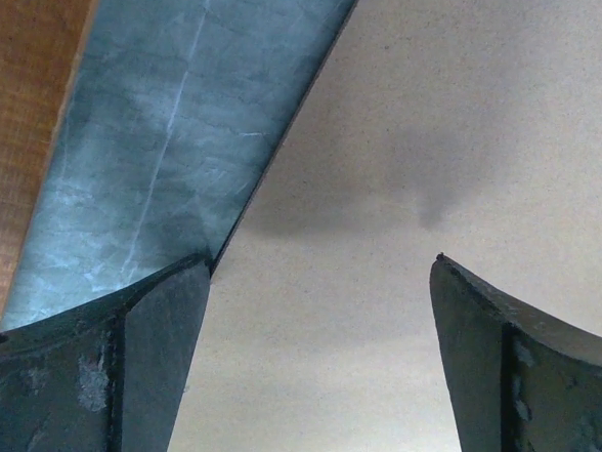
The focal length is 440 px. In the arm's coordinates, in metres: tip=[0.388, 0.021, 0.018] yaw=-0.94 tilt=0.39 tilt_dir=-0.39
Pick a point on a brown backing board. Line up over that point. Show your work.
Brown backing board: pixel (14, 15)
Where the gripper would land: (308, 241)
Error right in the image ≈ -0.052 m
Error up in the image ≈ 0.088 m
Image right, in the arm's axes = (cos(yaw), sin(yaw)) = (cos(-0.94), sin(-0.94)) = (0.590, -0.808)
Image up, in the arm's axes = (-sin(yaw), cos(yaw)) = (0.808, 0.590)
Move = error right · image right + error up · image up = -0.052 · (0.590, -0.808) + 0.088 · (0.808, 0.590) = (0.040, 0.094) m
New position = tip + move = (0.388, 0.021) + (0.040, 0.094) = (0.428, 0.115) m
Length of the move = √(0.040² + 0.094²) = 0.102 m
Lined up already (within 0.02 m)? 0.102 ≥ 0.02, so no
